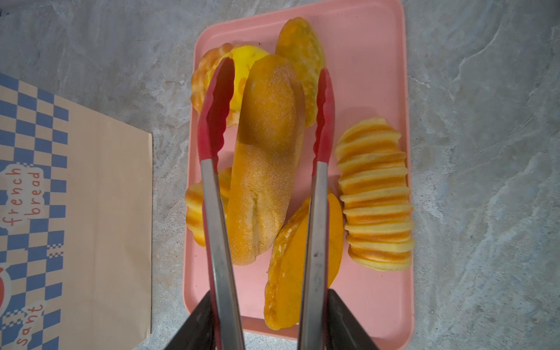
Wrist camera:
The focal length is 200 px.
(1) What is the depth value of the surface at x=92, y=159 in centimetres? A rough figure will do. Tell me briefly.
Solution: 22 centimetres or so.
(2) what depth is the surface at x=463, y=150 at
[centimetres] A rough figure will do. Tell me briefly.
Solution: Depth: 21 centimetres.
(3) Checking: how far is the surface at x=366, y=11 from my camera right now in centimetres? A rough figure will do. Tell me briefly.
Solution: Roughly 24 centimetres from the viewpoint.
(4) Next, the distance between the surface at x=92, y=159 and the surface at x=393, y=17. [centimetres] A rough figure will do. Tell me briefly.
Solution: Just about 38 centimetres.
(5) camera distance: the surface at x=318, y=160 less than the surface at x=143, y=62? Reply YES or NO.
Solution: YES
